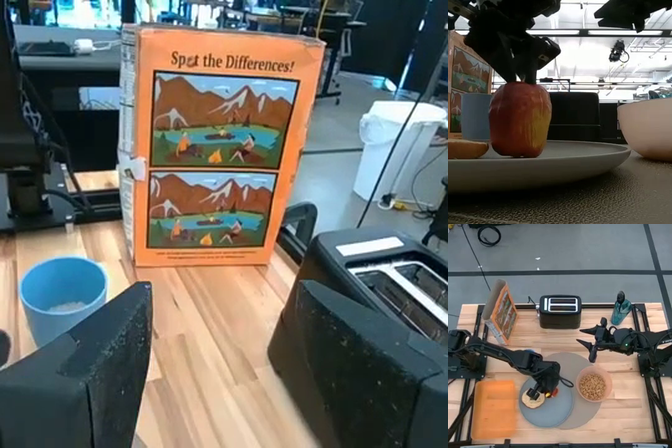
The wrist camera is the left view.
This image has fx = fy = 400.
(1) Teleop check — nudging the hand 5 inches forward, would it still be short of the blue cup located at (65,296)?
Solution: Yes
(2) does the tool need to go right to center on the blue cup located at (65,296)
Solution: No
